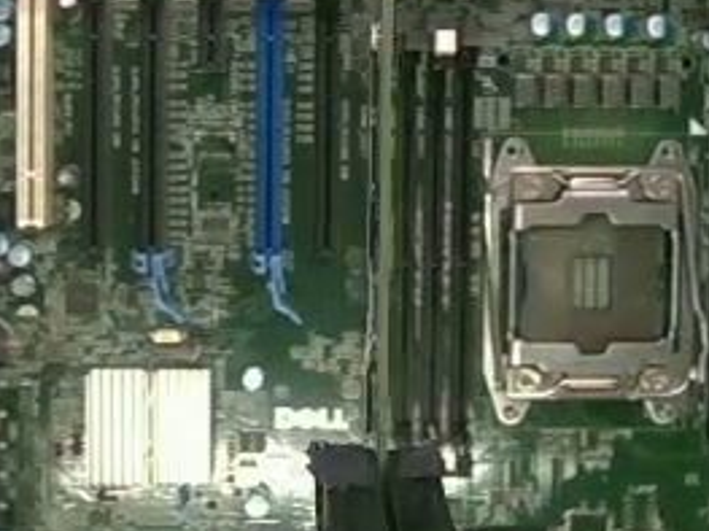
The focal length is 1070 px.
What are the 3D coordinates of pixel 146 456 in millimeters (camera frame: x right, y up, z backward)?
(-73, -67, -383)

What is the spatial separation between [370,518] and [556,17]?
278 millimetres

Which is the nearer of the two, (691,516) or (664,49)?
(664,49)

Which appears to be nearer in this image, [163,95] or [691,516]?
[163,95]

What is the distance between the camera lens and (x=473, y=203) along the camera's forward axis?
14.98 inches

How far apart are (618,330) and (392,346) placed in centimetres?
8.2

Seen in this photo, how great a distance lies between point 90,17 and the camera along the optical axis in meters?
0.361

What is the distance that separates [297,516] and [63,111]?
0.550 feet

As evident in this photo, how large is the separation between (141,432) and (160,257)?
0.209ft

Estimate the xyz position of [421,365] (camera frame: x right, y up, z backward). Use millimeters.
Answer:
(24, -35, -387)

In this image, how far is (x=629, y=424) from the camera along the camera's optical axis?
0.395m

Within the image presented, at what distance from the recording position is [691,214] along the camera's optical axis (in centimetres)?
38.4

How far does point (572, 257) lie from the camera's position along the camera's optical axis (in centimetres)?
38.3

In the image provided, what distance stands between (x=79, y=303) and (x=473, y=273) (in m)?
0.141

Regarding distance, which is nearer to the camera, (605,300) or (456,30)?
(456,30)

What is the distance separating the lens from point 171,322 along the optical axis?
38.3 cm

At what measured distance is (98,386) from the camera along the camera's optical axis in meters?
0.379

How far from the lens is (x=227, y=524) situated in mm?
394

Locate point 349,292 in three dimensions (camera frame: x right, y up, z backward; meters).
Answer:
(-0.002, -0.009, -0.384)

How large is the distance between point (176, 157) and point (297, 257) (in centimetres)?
5.6

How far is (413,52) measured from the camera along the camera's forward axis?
362mm
